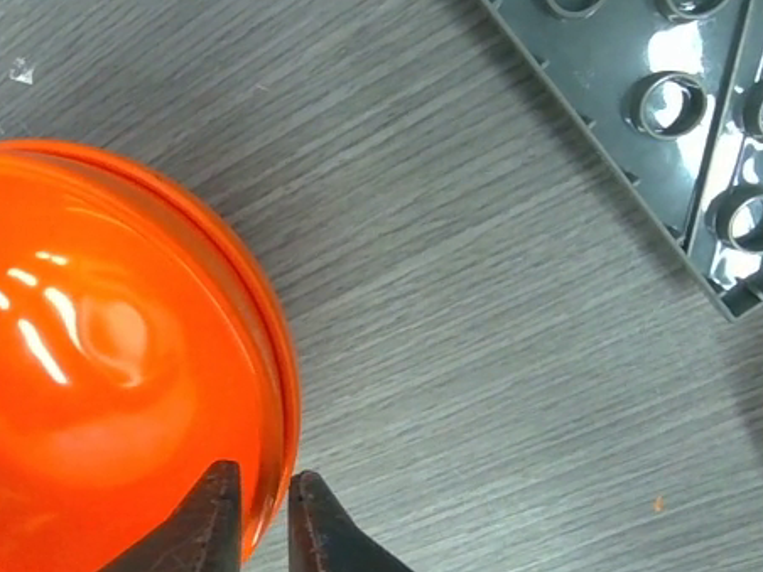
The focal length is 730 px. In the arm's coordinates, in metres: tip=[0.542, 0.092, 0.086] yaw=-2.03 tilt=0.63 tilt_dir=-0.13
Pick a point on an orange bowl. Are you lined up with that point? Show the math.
Orange bowl: pixel (39, 353)
Going straight down, the gripper lands at: (318, 393)
Gap right in the picture: about -0.059 m
Gap up in the picture: about 0.020 m
Picture right, in the arm's axes = (cos(yaw), sin(yaw)) = (cos(-2.03), sin(-2.03)) = (-0.443, -0.896)
Picture up, in the arm's axes = (-sin(yaw), cos(yaw)) = (0.896, -0.443)
Move = gap right * picture right + gap up * picture up = -0.059 * (-0.443, -0.896) + 0.020 * (0.896, -0.443) = (0.044, 0.044) m
New position = tip + move = (0.542, 0.092) + (0.044, 0.044) = (0.586, 0.136) m
Distance to move = sqrt(0.044^2 + 0.044^2) = 0.062 m
Lined up (within 0.02 m)? 0.062 >= 0.02, so no
